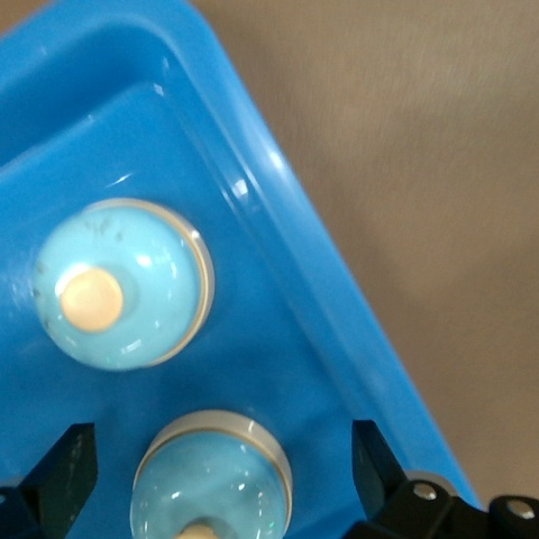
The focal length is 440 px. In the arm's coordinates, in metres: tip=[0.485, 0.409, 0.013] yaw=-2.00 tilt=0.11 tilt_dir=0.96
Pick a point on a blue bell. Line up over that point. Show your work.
Blue bell: at (212, 477)
Spot straight below the gripper: (224, 429)
Offset right in the image ≈ -0.001 m
Offset up in the image ≈ -0.009 m
Image right, in the arm's axes = (cos(yaw), sin(yaw)) = (cos(-2.00), sin(-2.00)) = (-0.416, -0.909)
Image up, in the arm's axes = (-sin(yaw), cos(yaw)) = (0.909, -0.416)
Move = offset right × image right + offset up × image up = -0.001 × (-0.416, -0.909) + (-0.009) × (0.909, -0.416) = (-0.008, 0.005) m
Target = tip + move = (0.485, 0.409) + (-0.008, 0.005) = (0.477, 0.414) m
Distance to move = √((-0.008)² + 0.005²) = 0.009 m
Lined up before moving (within 0.02 m)? 0.009 < 0.02, so yes
